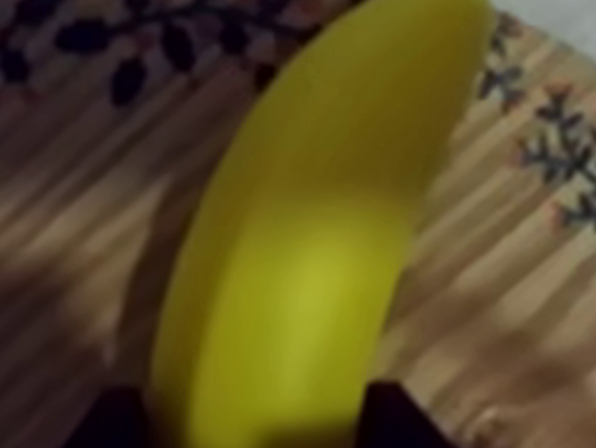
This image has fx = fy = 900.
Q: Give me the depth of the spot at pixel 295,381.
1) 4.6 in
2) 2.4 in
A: 1) 4.6 in
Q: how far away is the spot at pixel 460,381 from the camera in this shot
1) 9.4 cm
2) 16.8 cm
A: 2) 16.8 cm
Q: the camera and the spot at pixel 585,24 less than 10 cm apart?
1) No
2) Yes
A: 1) No
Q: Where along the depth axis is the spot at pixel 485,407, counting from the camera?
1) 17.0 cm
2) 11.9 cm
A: 1) 17.0 cm
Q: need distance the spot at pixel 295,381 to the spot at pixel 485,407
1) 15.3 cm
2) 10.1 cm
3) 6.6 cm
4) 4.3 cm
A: 3) 6.6 cm
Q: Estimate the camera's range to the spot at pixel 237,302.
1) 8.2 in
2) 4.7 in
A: 2) 4.7 in
